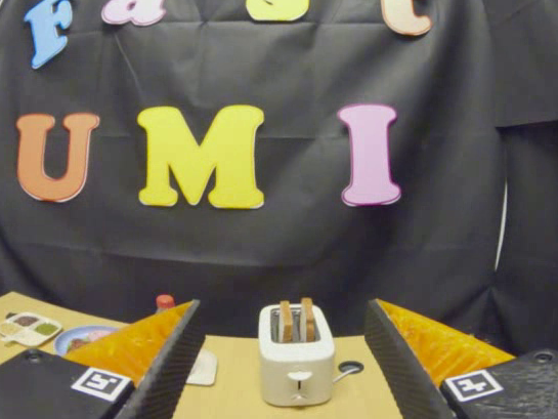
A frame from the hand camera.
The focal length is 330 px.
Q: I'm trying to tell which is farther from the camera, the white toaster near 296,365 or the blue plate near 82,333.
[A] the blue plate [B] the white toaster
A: A
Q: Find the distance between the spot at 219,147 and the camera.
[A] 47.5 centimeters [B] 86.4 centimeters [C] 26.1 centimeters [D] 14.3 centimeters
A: B
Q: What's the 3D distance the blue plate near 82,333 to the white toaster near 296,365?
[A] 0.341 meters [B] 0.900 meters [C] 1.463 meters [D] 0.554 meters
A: D
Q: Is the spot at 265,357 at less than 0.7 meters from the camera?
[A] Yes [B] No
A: A
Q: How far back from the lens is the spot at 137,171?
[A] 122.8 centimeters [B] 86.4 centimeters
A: B
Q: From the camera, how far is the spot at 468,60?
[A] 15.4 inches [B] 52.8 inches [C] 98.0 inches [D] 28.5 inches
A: D
